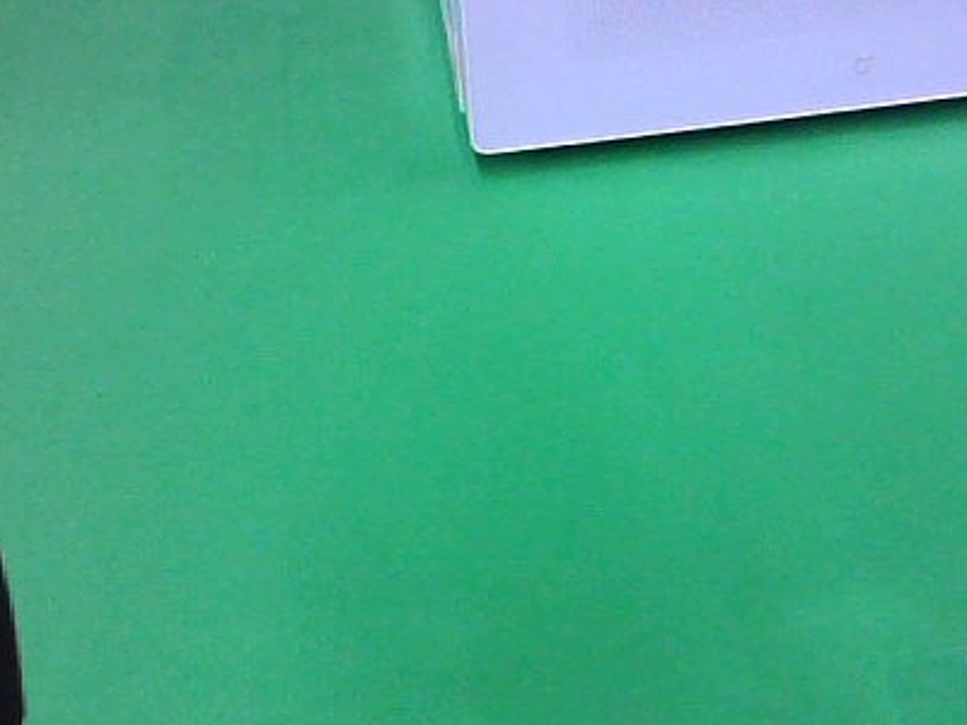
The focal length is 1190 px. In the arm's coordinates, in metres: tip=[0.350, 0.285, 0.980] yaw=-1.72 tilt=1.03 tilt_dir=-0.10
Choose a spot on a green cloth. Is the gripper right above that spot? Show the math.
Green cloth: at (494, 535)
Where the gripper would land: below the picture
Error right in the picture ≈ -0.018 m
Error up in the picture ≈ 0.144 m
Picture right, in the arm's axes = (cos(yaw), sin(yaw)) = (cos(-1.72), sin(-1.72)) = (-0.149, -0.989)
Picture up, in the arm's axes = (-sin(yaw), cos(yaw)) = (0.989, -0.149)
Move = error right × picture right + error up × picture up = -0.018 × (-0.149, -0.989) + 0.144 × (0.989, -0.149) = (0.145, -0.004) m
Target = tip + move = (0.350, 0.285) + (0.145, -0.004) = (0.495, 0.281) m
Distance to move = √(0.145² + (-0.004)²) = 0.145 m
Lined up (within 0.02 m)? 0.145 ≥ 0.02, so no
